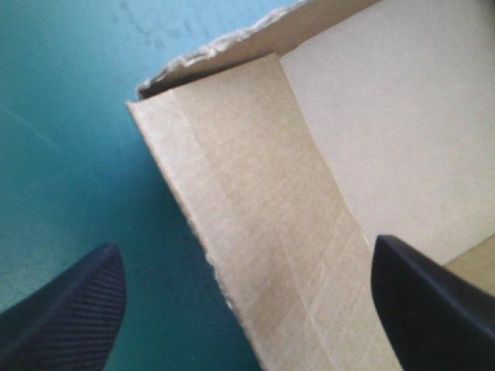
**Question:** Sideways adjustment for the box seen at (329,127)?
**Answer:** 2.2 in right.

**Question:** how much further forward from the jaw tips to the box
**Answer:** ~5.9 in.

**Question:** In the wrist camera, up or down from the end effector centerline, how far is the box?
**Answer:** 0.2 in up.

